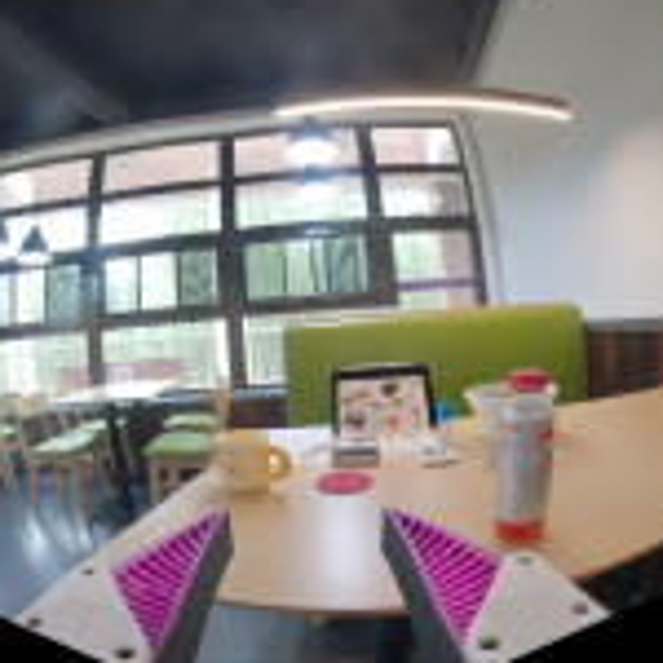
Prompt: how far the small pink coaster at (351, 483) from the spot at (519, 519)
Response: Roughly 0.29 meters

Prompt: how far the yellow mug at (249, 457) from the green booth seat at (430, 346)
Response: Roughly 1.07 meters

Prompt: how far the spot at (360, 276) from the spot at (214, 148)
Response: Roughly 1.93 meters

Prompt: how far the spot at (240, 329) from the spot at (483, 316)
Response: Roughly 2.40 meters

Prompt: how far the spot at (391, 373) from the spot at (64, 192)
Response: Roughly 3.86 meters

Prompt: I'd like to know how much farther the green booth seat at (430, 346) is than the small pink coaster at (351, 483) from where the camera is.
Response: Roughly 0.93 meters

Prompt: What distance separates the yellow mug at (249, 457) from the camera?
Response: Roughly 0.55 meters

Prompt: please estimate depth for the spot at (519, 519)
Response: Roughly 0.32 meters

